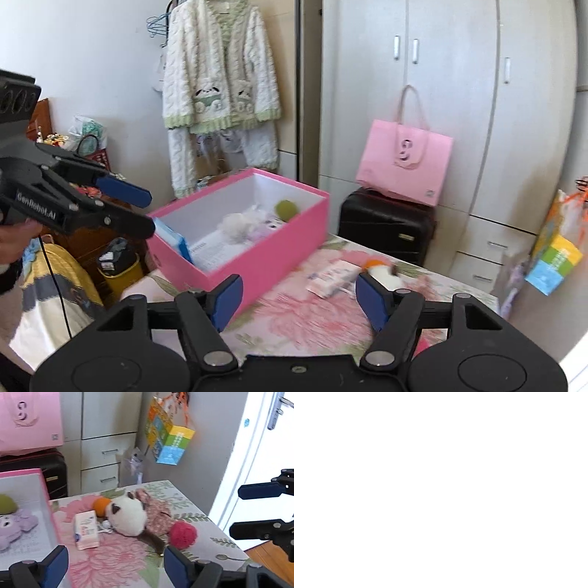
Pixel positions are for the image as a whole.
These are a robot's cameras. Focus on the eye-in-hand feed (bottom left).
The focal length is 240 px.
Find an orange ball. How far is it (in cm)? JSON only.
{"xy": [101, 505], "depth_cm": 50.9}
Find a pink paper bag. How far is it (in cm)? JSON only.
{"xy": [25, 422], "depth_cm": 88.8}
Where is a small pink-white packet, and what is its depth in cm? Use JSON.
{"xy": [86, 530], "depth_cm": 45.4}
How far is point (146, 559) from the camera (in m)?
0.44
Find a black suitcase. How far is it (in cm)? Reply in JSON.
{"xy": [54, 467], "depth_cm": 96.1}
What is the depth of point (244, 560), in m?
0.45
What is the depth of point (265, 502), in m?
1.07
